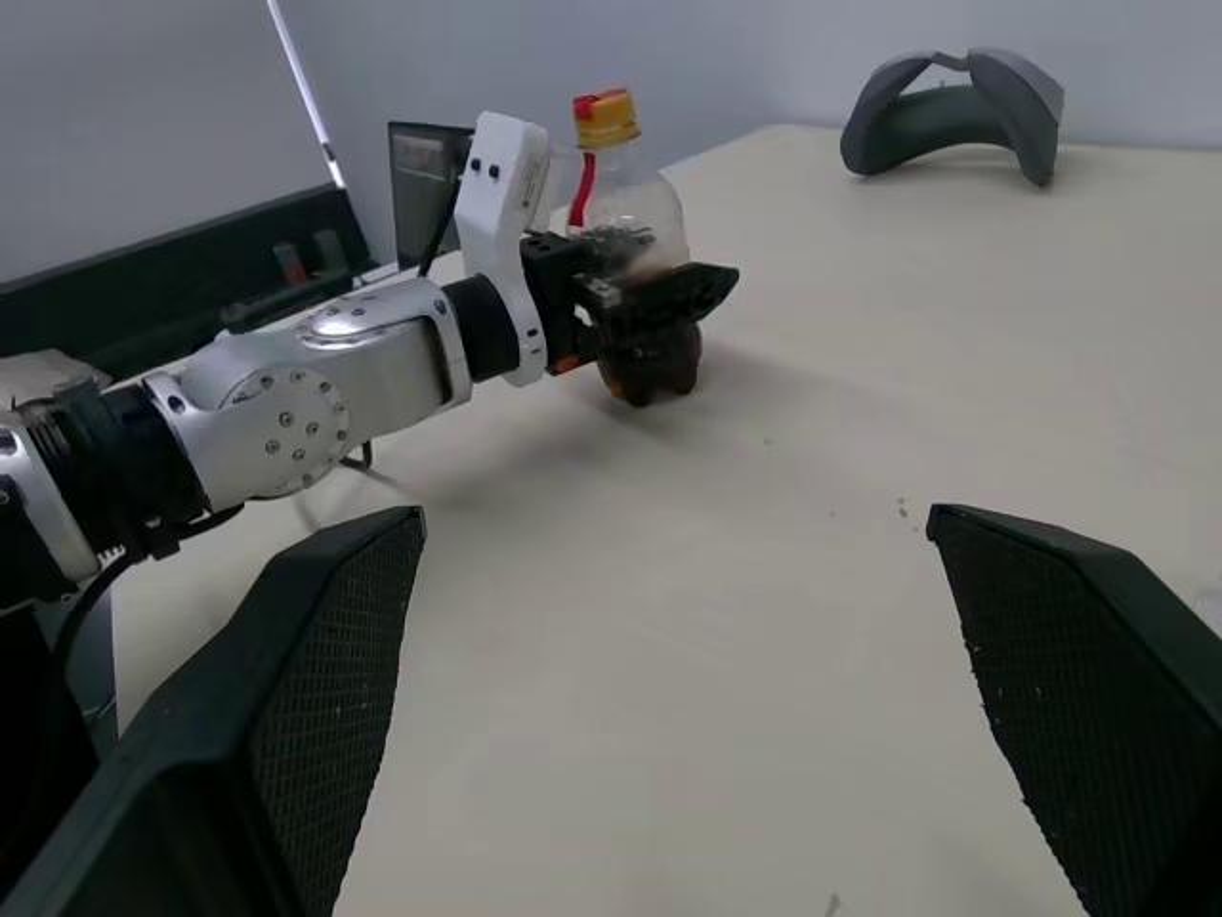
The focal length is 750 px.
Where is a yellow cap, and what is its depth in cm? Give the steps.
Location: (604, 115)
Edges: (574, 126), (632, 112)
Apparent span = √((632 − 574)² + (126 − 112)²) = 60 px
Actual span ≈ 2.8 cm
Distance = focal length × actual span ÷ apparent span = 750 × 2.8 ÷ 60 = 35.0 cm
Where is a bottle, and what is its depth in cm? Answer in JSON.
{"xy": [625, 211], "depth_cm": 35.8}
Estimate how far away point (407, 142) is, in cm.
96.0
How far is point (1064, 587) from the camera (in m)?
0.074
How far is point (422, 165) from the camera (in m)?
0.942
